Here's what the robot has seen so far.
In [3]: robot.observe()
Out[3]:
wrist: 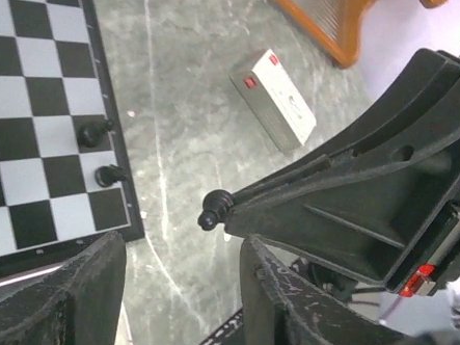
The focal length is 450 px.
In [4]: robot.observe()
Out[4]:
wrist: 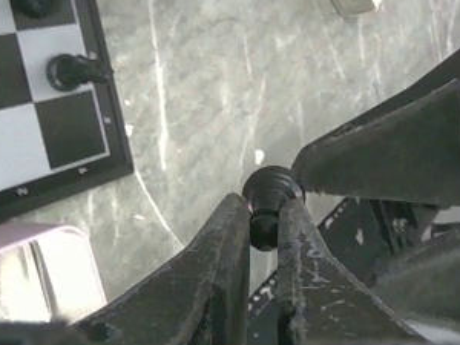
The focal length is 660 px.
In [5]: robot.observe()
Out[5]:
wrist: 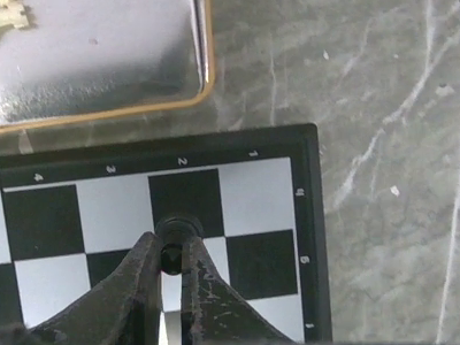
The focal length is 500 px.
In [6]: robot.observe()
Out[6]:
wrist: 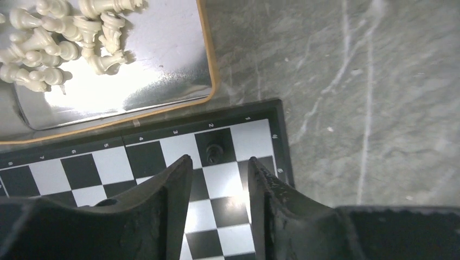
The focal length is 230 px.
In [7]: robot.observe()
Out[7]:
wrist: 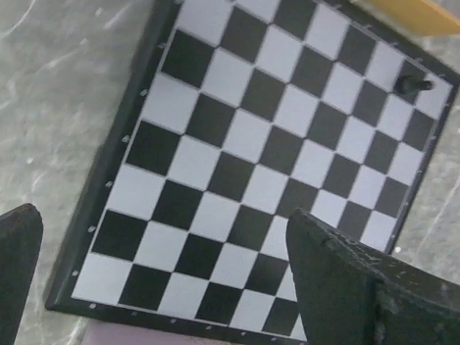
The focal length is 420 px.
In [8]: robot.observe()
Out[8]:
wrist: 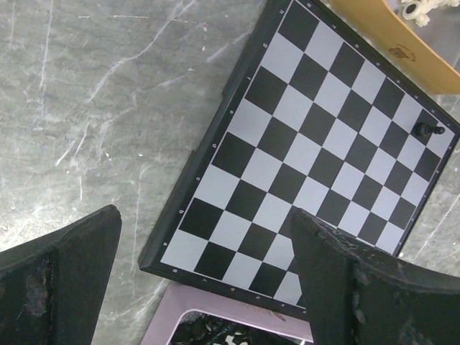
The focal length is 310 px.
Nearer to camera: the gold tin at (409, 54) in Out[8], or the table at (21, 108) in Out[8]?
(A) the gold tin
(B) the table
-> (B) the table
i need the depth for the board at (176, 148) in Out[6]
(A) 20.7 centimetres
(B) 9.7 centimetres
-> (A) 20.7 centimetres
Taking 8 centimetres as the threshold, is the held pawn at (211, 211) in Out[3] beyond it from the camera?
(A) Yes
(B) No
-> (A) Yes
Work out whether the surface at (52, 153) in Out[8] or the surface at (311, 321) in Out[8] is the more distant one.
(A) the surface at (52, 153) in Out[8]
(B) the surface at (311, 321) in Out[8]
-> (A) the surface at (52, 153) in Out[8]
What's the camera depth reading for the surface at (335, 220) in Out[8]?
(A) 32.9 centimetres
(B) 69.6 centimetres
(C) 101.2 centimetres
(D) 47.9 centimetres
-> (A) 32.9 centimetres
